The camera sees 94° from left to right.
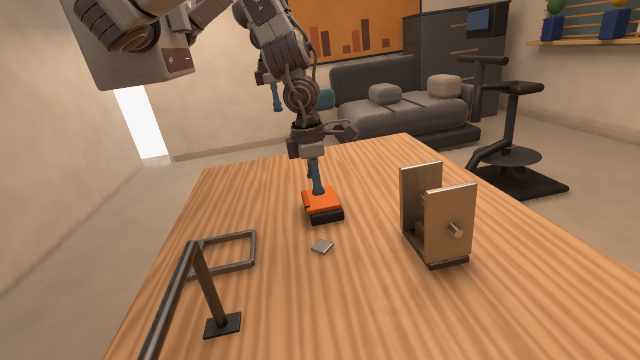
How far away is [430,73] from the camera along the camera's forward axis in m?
3.586

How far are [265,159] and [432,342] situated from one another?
37.88 inches

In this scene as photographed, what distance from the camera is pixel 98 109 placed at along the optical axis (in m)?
3.322

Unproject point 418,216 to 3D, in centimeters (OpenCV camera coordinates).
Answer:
(21.2, 7.8, 64.2)

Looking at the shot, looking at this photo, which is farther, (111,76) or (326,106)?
(326,106)

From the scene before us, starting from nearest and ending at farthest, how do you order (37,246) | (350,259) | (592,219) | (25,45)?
(350,259), (592,219), (37,246), (25,45)

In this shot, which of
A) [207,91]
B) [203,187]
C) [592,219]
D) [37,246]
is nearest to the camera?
[203,187]

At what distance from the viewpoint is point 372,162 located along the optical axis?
42.01 inches

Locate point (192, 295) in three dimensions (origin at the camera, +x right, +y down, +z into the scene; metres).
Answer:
(-0.249, 0.226, 0.585)

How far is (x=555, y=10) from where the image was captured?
294.1cm

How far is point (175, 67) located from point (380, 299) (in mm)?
709

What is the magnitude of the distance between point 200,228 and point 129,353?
361mm

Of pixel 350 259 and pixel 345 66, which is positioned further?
pixel 345 66

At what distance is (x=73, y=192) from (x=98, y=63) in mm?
2731

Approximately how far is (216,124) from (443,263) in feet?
12.678

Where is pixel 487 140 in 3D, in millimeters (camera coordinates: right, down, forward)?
(1793, -423, 3202)

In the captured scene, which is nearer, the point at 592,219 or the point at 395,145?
the point at 395,145

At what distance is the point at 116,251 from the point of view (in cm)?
220.9

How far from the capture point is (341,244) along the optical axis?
66.7 centimetres

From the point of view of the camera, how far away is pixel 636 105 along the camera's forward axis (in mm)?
2618

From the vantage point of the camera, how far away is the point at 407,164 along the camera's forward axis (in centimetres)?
101.1

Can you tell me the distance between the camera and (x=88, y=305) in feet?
5.674

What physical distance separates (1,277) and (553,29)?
500.0cm
